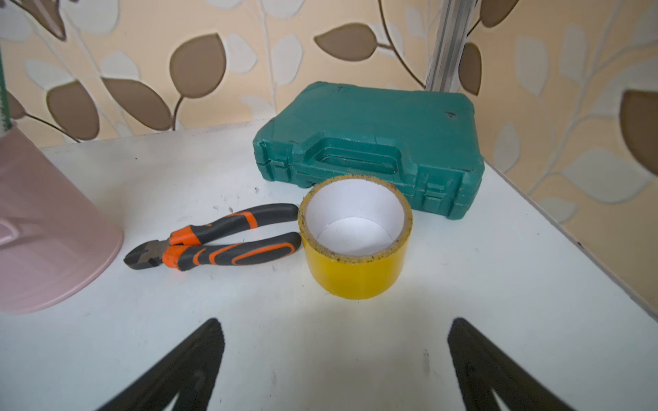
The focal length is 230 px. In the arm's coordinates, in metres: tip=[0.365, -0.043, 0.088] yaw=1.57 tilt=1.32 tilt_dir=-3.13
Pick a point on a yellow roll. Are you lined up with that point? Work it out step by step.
Yellow roll: at (360, 273)
Going straight down, the gripper lands at: (341, 385)
Offset right in the image ~ 0.015 m
Offset up in the image ~ 0.049 m
Image right, in the arm's axes = (cos(yaw), sin(yaw)) = (cos(1.57), sin(1.57)) = (0.001, 1.000)
Image up, in the arm's axes = (-sin(yaw), cos(yaw)) = (-1.000, 0.001)
Move = offset right * image right + offset up * image up = 0.015 * (0.001, 1.000) + 0.049 * (-1.000, 0.001) = (-0.049, 0.015) m
New position = tip + move = (0.365, -0.043) + (-0.049, 0.015) = (0.316, -0.028) m
Length of the move = sqrt((-0.049)**2 + 0.015**2) = 0.051 m
Lined up (within 0.02 m)? 0.051 >= 0.02, so no
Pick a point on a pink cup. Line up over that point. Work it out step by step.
Pink cup: at (60, 241)
Going straight down, the gripper lands at: (341, 385)
Offset right in the image ~ -0.207 m
Offset up in the image ~ 0.071 m
Image right, in the arm's axes = (cos(yaw), sin(yaw)) = (cos(1.57), sin(1.57)) = (0.001, 1.000)
Image up, in the arm's axes = (-sin(yaw), cos(yaw)) = (-1.000, 0.001)
Move = offset right * image right + offset up * image up = -0.207 * (0.001, 1.000) + 0.071 * (-1.000, 0.001) = (-0.071, -0.207) m
New position = tip + move = (0.365, -0.043) + (-0.071, -0.207) = (0.294, -0.250) m
Length of the move = sqrt((-0.071)**2 + (-0.207)**2) = 0.219 m
Lined up to begin with (within 0.02 m)? 0.219 >= 0.02, so no
